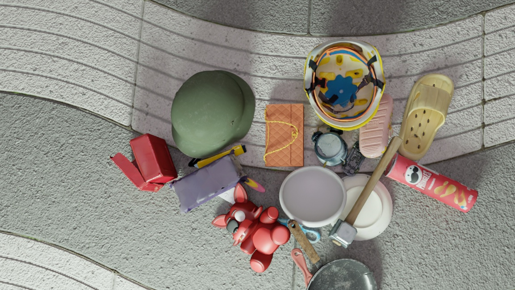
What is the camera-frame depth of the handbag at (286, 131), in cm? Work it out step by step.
Edge pixels: (283, 103), (283, 166)
Physical size parallel to the image plane ≈ 17.5 cm
Size in the image = 166 - 103 = 63 px
Focal length ≈ 410 px
Distance = focal length * physical size / size in the image = 410 * 17.5 / 63 = 113.9 cm
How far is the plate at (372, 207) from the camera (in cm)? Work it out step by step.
Edge pixels: (364, 174), (364, 240)
Physical size parallel to the image plane ≈ 18.1 cm
Size in the image = 240 - 174 = 66 px
Distance = focal length * physical size / size in the image = 410 * 18.1 / 66 = 112.4 cm
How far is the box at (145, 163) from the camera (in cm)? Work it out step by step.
Edge pixels: (130, 139), (166, 183)
Physical size parallel to the image plane ≈ 15.0 cm
Size in the image = sqrt((166 - 130)^2 + (183 - 139)^2) = 57 px
Distance = focal length * physical size / size in the image = 410 * 15.0 / 57 = 107.9 cm
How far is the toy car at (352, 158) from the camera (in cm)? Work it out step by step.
Edge pixels: (359, 142), (342, 170)
Physical size parallel to the image plane ≈ 9.1 cm
Size in the image = sqrt((359 - 342)^2 + (170 - 142)^2) = 33 px
Distance = focal length * physical size / size in the image = 410 * 9.1 / 33 = 113.1 cm
